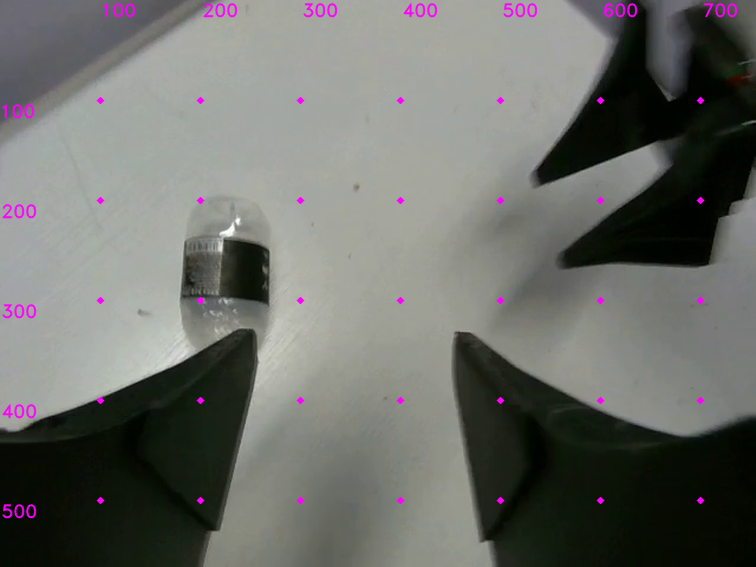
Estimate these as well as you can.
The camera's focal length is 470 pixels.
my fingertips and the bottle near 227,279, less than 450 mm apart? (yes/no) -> Yes.
